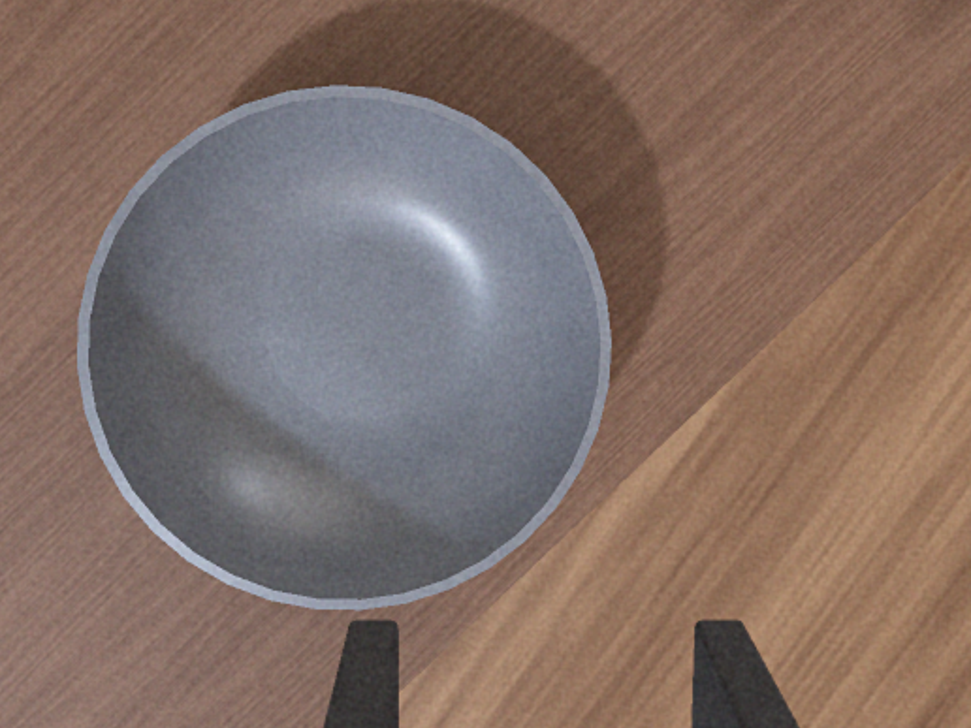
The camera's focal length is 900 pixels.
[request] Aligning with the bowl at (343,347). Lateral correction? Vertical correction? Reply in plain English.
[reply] Correction is 5.1 cm left and 0.8 cm up.
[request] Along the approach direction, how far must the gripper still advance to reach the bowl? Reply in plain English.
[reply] The bowl: 16.0 cm.
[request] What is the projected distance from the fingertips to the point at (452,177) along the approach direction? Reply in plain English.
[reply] 15.1 cm or so.
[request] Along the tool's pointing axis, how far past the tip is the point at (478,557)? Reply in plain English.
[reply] The point at (478,557): 12.3 cm.
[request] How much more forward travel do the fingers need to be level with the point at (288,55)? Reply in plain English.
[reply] 16.7 cm more.
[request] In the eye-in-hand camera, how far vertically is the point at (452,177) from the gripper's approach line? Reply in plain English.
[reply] 6.2 cm up in the tool frame.
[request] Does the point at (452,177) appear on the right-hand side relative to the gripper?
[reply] No.
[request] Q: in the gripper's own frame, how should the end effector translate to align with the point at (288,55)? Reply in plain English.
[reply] 6.7 cm left and 9.9 cm up.
